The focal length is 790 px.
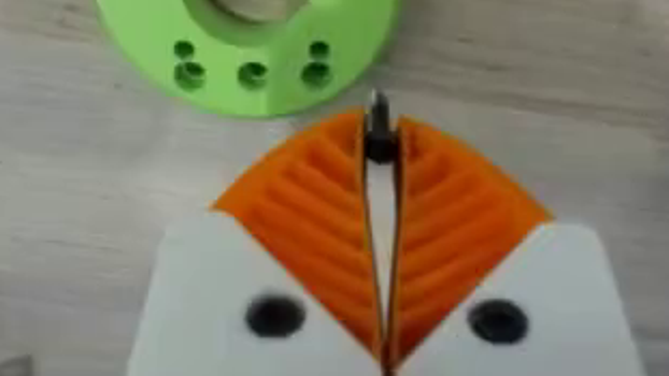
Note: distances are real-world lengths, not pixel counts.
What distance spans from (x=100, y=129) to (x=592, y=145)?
168mm

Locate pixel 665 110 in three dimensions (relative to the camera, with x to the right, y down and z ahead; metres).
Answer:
(0.111, -0.026, 0.258)

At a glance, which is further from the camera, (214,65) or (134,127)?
(134,127)

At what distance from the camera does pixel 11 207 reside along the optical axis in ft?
0.954

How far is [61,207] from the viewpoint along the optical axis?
290 millimetres

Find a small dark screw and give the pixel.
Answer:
(377, 123)

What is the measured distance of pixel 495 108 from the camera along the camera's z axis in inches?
10.23

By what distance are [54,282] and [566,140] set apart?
198mm

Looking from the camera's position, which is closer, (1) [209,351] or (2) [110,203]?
(1) [209,351]

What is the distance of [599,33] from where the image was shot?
244 mm

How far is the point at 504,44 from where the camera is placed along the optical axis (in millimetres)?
247

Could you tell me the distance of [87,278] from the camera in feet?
1.010

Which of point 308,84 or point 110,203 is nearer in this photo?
point 308,84

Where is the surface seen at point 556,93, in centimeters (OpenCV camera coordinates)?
(7.3, -3.1, 25.6)

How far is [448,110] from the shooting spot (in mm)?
261

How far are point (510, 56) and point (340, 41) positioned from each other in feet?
0.194

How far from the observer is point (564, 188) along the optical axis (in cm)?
27.6

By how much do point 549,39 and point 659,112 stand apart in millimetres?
47
